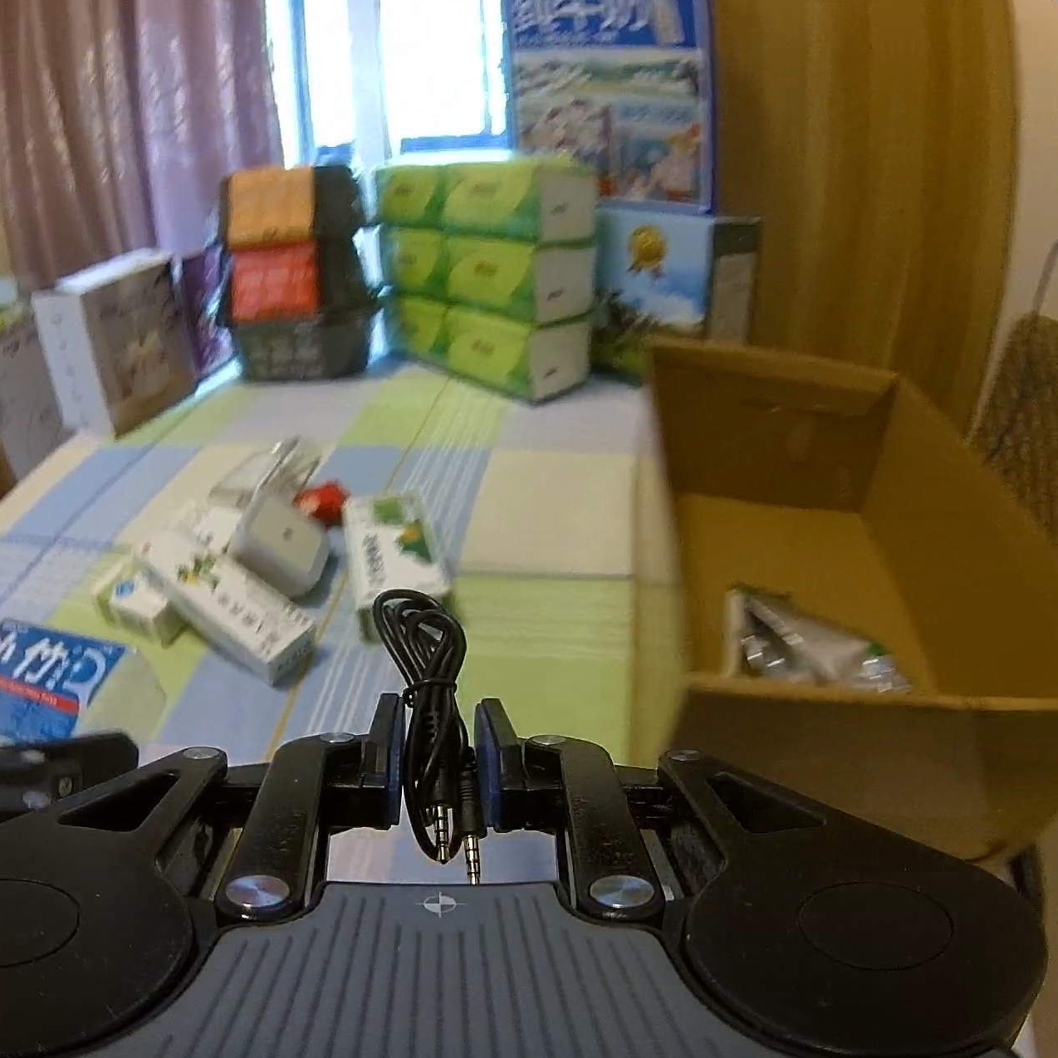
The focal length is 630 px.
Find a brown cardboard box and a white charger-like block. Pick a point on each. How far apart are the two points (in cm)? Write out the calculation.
Brown cardboard box: pixel (820, 481), depth ≈ 43.3 cm
White charger-like block: pixel (276, 541), depth ≈ 39.6 cm
Difference in the image plane ≈ 41.6 cm
Depth difference = 43.3 − 39.6 = 3.7 cm
Straight-line distance = √(difference in the image plane² + depth difference²) = √(41.6² + 3.7²) = 41.8 cm
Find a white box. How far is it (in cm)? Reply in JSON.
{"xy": [225, 601], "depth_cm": 35.3}
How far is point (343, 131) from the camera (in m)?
1.563
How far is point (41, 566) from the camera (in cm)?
45.6
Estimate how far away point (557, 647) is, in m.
0.361
